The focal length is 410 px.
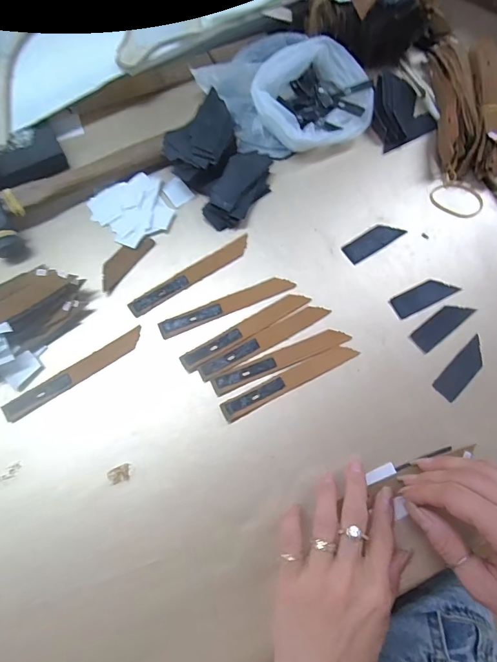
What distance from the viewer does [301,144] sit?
41.0cm

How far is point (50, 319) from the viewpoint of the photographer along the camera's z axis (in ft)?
1.13

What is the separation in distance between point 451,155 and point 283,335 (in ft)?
0.81

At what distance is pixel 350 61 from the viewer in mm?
418

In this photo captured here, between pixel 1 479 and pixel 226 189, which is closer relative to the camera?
pixel 1 479

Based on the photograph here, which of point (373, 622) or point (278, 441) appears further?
point (278, 441)

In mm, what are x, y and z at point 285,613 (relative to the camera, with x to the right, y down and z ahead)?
(25, 188, 273)

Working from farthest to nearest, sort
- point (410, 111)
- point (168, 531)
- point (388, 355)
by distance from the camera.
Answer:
point (410, 111)
point (388, 355)
point (168, 531)

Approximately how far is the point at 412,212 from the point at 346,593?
1.096 ft

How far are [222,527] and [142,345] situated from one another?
0.16 metres

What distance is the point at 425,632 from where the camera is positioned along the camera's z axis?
13.81 inches

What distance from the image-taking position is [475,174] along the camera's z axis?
0.42 m

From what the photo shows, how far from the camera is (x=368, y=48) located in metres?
0.43

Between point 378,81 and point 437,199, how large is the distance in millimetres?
140

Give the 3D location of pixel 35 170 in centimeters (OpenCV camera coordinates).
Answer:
(-19.8, -15.0, 38.2)

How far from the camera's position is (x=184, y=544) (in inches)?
12.18

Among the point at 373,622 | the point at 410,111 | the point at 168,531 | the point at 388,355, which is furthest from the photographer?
the point at 410,111

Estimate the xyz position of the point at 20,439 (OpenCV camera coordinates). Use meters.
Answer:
(-0.183, 0.087, 0.329)

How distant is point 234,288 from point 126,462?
17.4cm

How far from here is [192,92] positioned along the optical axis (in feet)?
1.46

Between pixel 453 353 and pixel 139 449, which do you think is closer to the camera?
pixel 139 449

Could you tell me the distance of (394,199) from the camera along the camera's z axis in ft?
1.35

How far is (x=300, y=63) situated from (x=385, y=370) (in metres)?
0.32
